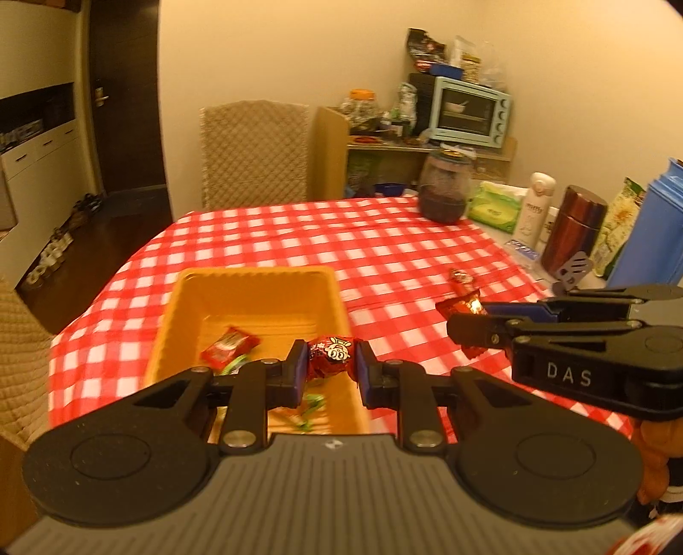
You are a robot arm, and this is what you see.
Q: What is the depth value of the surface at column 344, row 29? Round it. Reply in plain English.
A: 1.17 metres.
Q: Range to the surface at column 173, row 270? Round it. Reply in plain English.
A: That's 0.51 metres.
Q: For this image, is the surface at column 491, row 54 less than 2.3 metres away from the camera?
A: yep
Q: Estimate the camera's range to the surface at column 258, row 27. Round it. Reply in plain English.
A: About 1.07 metres.
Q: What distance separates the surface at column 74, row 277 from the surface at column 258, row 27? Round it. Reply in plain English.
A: That's roughly 1.83 metres.
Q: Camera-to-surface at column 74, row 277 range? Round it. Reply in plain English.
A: Close to 1.57 metres.
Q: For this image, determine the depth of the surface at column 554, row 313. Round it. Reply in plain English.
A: Roughly 0.16 metres from the viewpoint.
